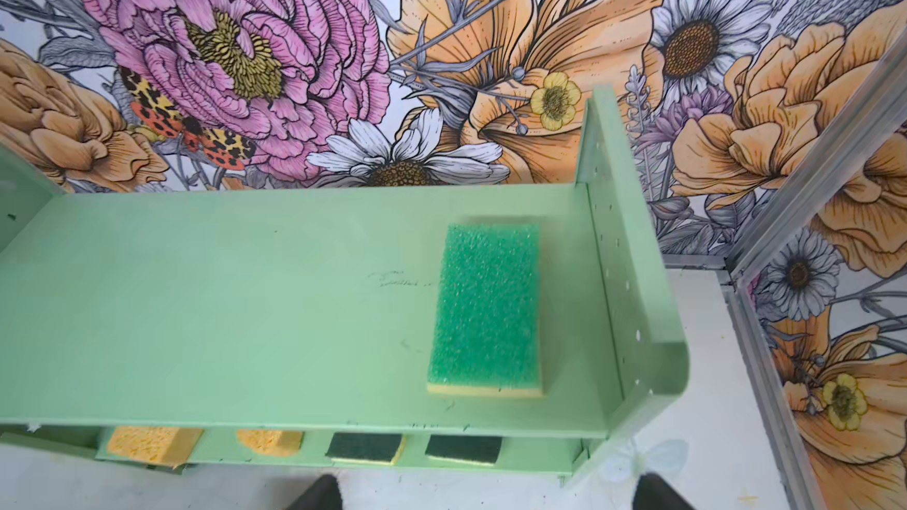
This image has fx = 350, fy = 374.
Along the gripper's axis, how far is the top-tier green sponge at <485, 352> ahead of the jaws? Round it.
0.11 m ahead.

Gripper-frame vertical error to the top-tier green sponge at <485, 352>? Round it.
It's 0.03 m down in the gripper's frame.

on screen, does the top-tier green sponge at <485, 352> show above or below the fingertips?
In the frame, the top-tier green sponge at <485, 352> is above the fingertips.

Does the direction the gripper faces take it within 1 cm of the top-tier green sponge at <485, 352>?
No

